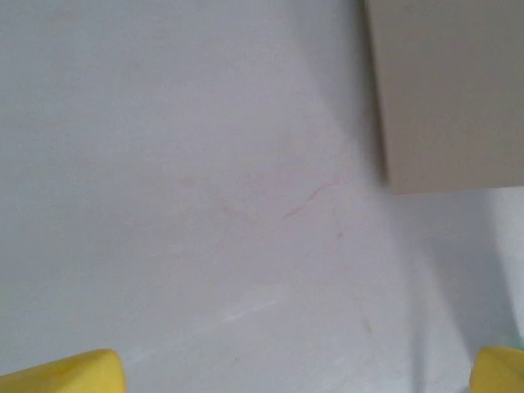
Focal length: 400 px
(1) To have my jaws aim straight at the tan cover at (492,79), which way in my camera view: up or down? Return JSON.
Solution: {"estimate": "up"}
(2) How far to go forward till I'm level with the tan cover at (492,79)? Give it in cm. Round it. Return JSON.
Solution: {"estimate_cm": 15}
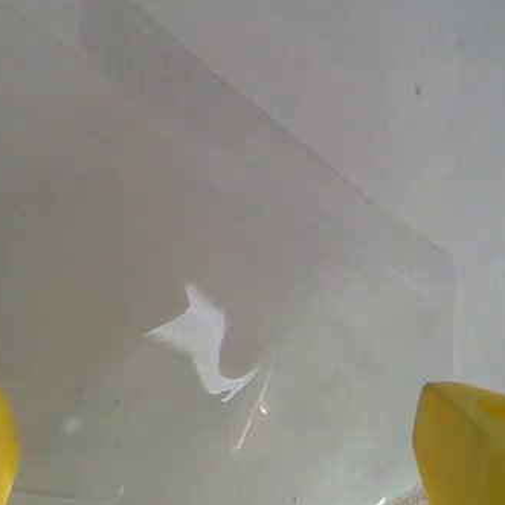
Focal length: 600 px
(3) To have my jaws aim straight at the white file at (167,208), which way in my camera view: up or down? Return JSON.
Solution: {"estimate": "up"}
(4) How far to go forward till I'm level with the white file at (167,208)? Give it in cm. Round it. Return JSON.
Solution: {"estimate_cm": 2}
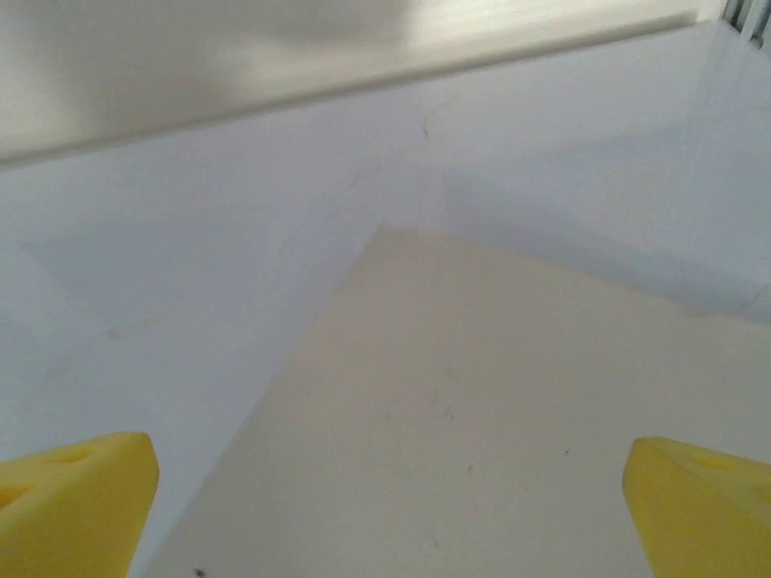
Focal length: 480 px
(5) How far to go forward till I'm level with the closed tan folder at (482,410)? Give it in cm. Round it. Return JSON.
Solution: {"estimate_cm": 9}
